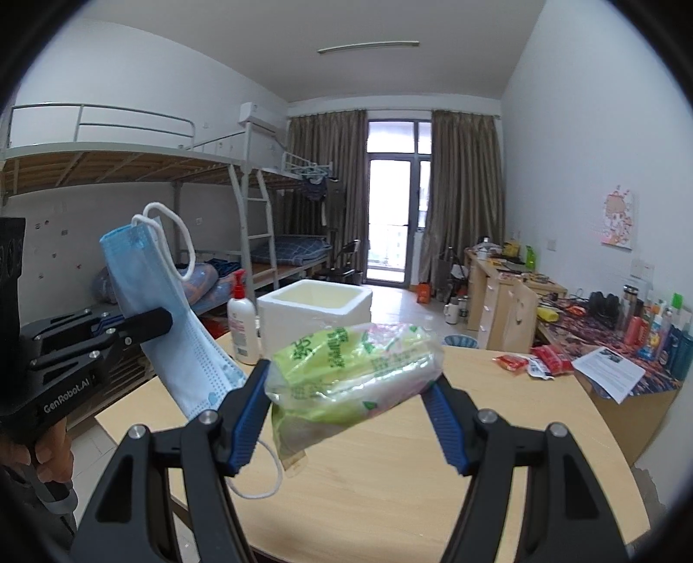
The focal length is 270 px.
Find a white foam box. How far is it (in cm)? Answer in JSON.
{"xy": [314, 312], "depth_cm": 40.6}
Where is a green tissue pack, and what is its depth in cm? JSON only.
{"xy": [353, 373], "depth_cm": 10.0}
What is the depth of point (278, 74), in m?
2.57
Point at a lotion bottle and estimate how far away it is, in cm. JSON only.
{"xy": [244, 323], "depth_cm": 49.4}
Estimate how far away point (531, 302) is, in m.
0.83
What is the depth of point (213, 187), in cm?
263.6
